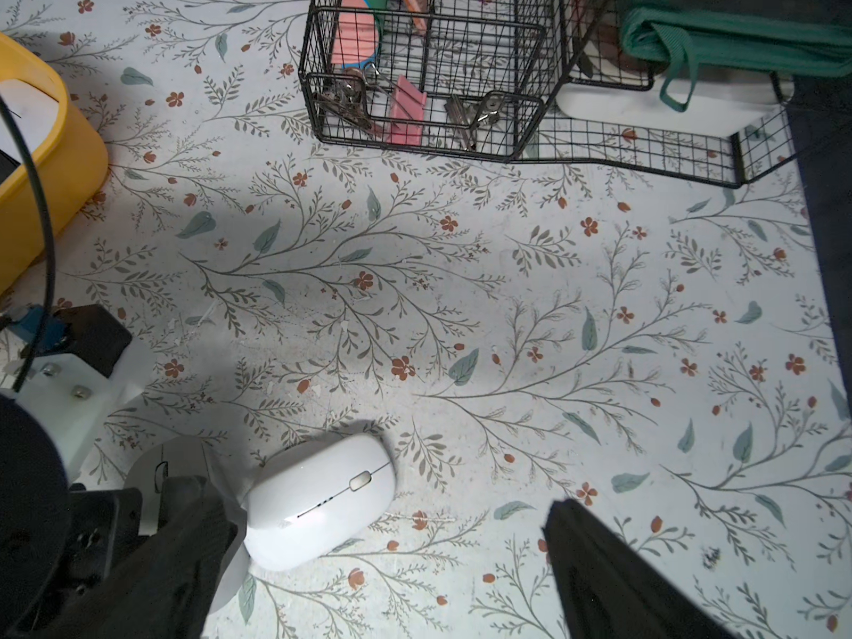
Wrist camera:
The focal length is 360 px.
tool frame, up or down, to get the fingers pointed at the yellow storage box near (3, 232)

up

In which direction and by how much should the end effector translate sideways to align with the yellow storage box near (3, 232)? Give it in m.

0.285 to the left

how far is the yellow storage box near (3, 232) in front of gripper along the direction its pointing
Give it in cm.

19.3

